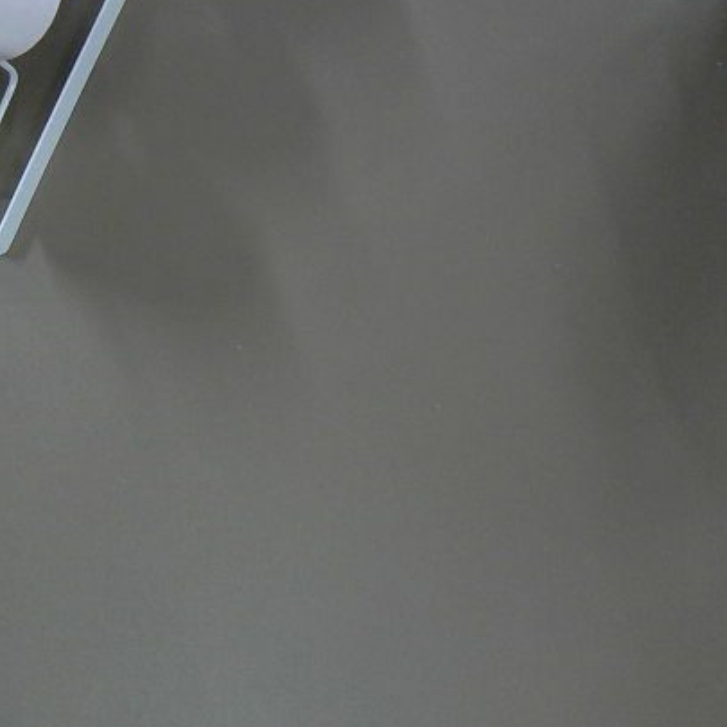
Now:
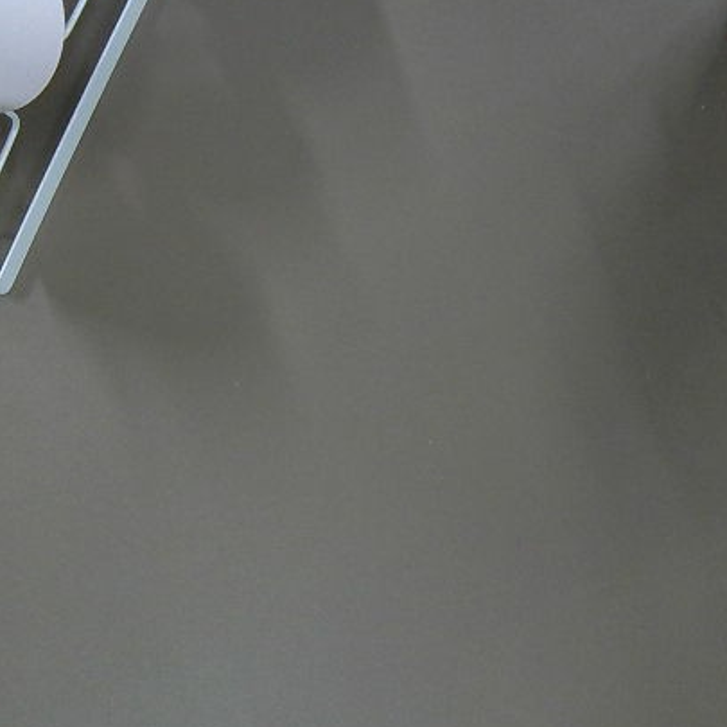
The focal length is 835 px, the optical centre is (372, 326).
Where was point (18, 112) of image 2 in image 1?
[15, 63]
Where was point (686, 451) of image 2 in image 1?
[699, 416]
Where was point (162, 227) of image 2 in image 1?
[163, 185]
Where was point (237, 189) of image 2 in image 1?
[241, 147]
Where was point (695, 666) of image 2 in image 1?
[706, 635]
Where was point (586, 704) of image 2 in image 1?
[594, 673]
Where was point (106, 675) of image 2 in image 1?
[106, 643]
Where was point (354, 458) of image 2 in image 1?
[359, 422]
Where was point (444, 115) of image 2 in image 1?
[453, 71]
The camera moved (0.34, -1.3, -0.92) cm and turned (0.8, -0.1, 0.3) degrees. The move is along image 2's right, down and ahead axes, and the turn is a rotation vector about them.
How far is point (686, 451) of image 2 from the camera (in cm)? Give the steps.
In image 1: (699, 416)
Lens distortion: small
Without the rotation = (699, 416) rotated by (-0.8, 0.1, -0.3) degrees = (702, 426)
Parallax in y = 426 - 451 = -25 px
Pixels from centre = 426 - 326 = 100 px
Depth = (focal length * move down - pixels from centre * move ahead) / parallax = (835 * (-1.3) - 100 * (-0.92)) / (-25) = (-1085.5 - (-92)) / (-25) = -993.5 / (-25) = 39.7 cm
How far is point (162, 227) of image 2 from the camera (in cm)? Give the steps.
In image 1: (163, 185)
Lens distortion: small
Without the rotation = (163, 185) rotated by (-0.8, 0.1, -0.3) degrees = (164, 198)
Parallax in y = 198 - 227 = -29 px
Pixels from centre = 198 - 326 = -128 px
Depth = (focal length * move down - pixels from centre * move ahead) / parallax = (835 * (-1.3) - (-128) * (-0.92)) / (-29) = (-1085.5 - 117.76) / (-29) = -1203.26 / (-29) = 41.5 cm
